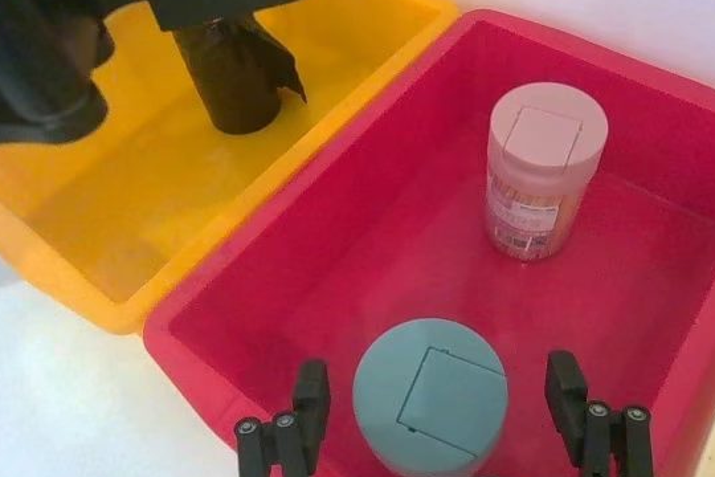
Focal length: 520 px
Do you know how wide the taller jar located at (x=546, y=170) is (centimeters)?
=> Something like 4.7 centimeters.
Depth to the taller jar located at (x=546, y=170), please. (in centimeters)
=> It's roughly 21.1 centimeters from the lens.
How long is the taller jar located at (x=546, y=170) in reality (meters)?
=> Probably 0.087 meters.
